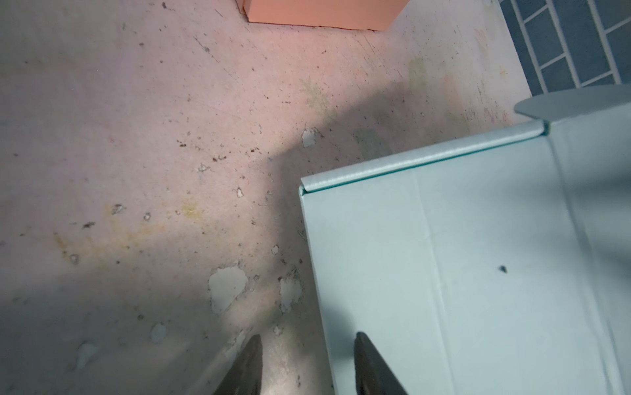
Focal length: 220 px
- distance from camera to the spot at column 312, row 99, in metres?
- 0.159 metres
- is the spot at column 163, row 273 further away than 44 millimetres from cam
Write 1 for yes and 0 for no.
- 1
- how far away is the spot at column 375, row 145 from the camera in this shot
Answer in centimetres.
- 18.5 centimetres
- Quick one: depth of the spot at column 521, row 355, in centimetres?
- 9.0 centimetres
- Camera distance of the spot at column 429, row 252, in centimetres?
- 9.8 centimetres
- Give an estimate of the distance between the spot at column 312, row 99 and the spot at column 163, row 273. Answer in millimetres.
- 136 millimetres
